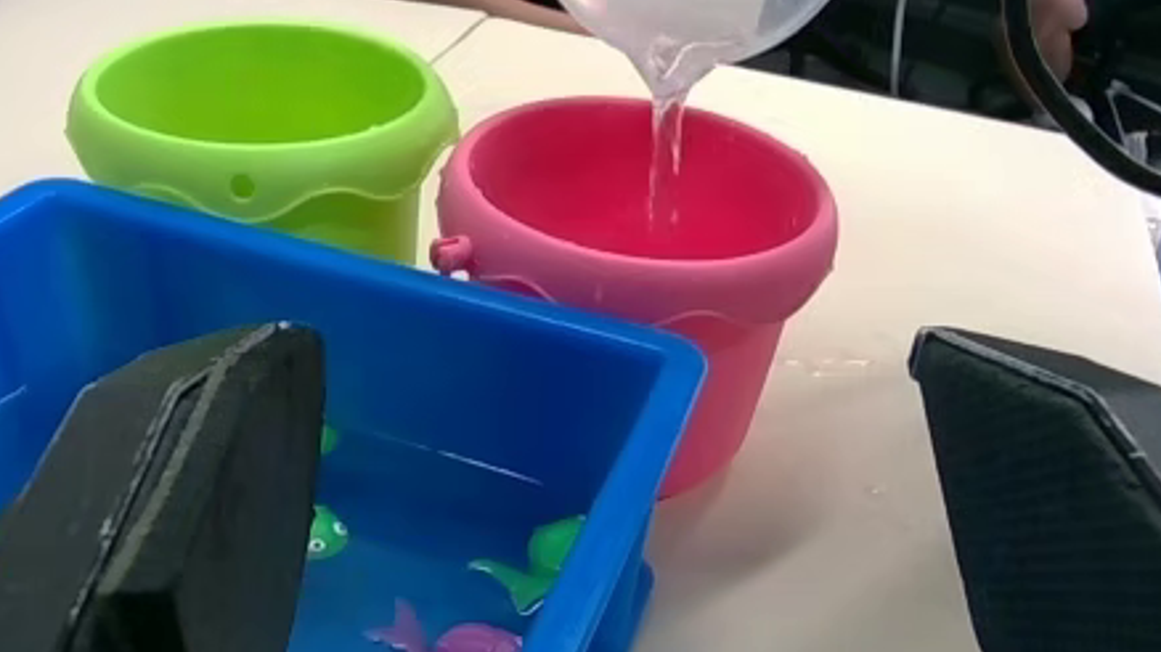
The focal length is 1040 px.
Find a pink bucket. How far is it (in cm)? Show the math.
Position in the image: (544, 184)
Edge pixels: (514, 109), (769, 364)
Size in pixels = √((769 − 514)² + (364 − 109)²) = 361 px
True size ≈ 11.8 cm
Distance = focal length × true size ÷ size in pixels = 1040 × 11.8 ÷ 361 = 34.0 cm
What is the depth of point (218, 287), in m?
0.291
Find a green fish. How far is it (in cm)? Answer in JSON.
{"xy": [544, 539], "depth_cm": 28.0}
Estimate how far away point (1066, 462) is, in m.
0.070
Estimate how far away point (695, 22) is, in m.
0.291
